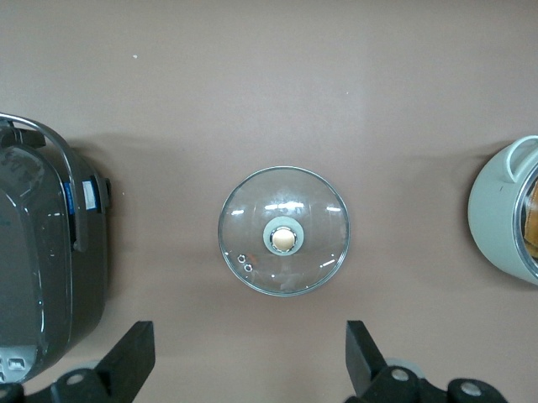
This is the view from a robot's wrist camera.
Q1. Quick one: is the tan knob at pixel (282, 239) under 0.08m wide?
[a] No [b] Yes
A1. b

